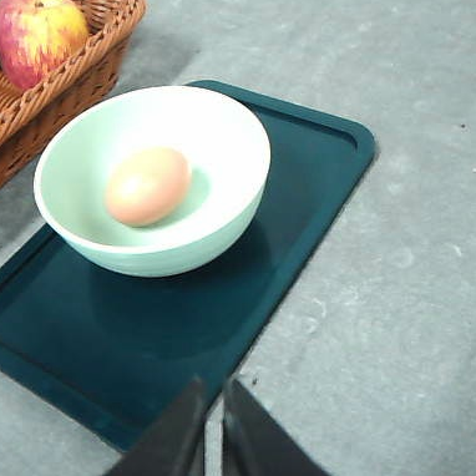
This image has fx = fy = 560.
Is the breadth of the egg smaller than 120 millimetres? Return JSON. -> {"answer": true}
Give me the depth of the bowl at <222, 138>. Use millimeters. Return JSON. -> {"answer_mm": 352}
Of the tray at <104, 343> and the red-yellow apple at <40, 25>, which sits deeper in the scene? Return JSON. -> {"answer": "red-yellow apple"}
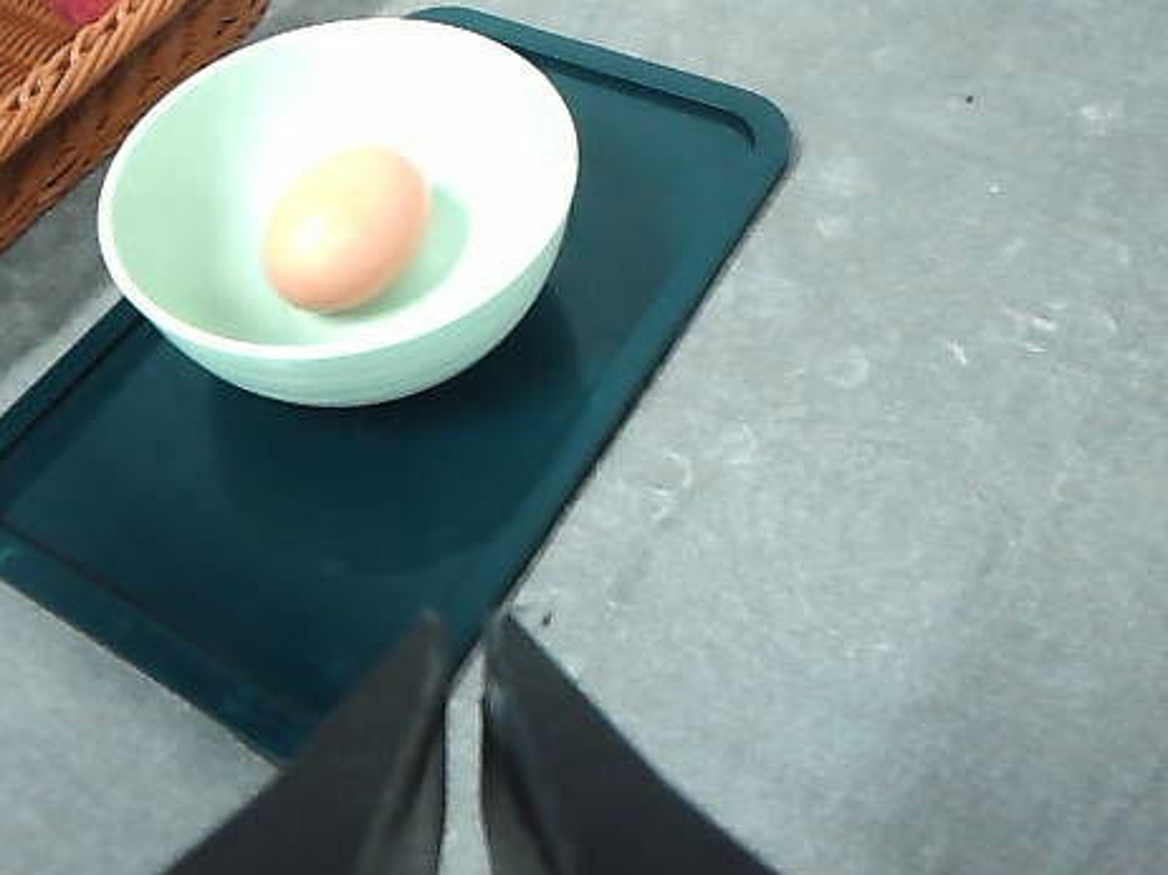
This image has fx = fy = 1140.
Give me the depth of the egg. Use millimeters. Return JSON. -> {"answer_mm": 340}
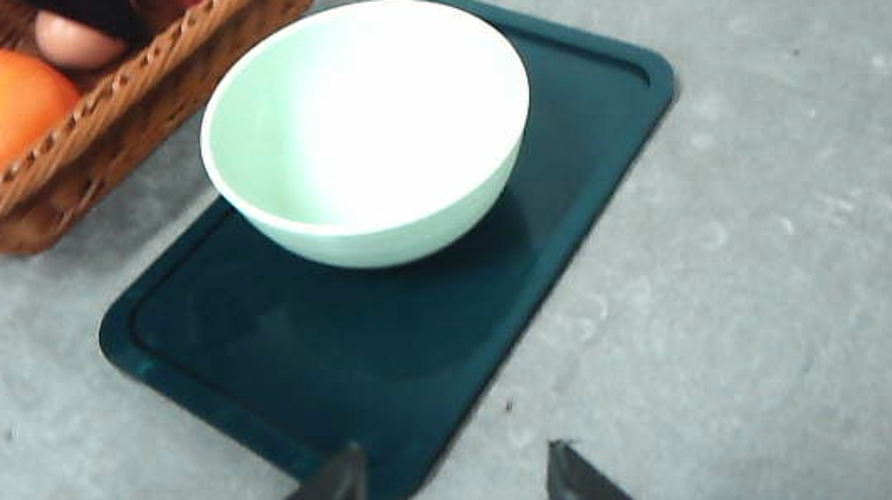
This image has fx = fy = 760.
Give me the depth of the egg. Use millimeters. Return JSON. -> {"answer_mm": 392}
